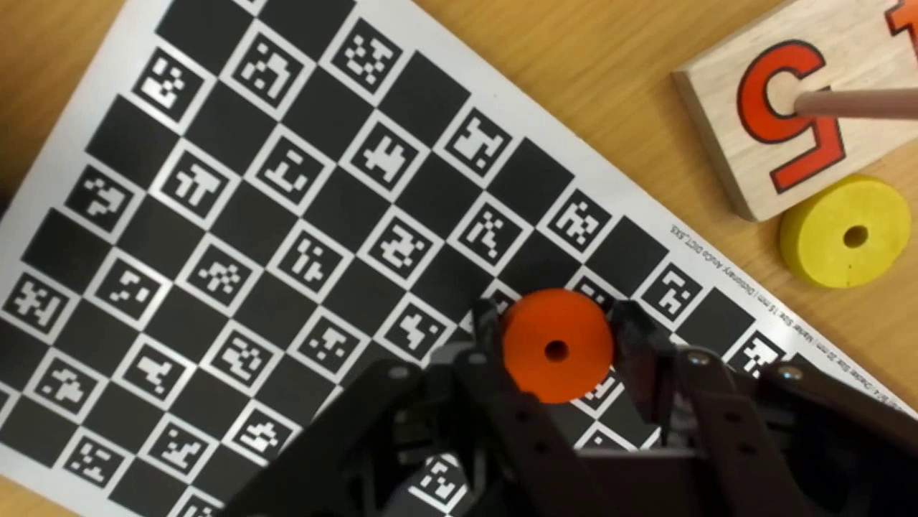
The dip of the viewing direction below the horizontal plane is 72 degrees.
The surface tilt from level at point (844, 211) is 0 degrees.
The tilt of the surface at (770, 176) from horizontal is 1 degree.
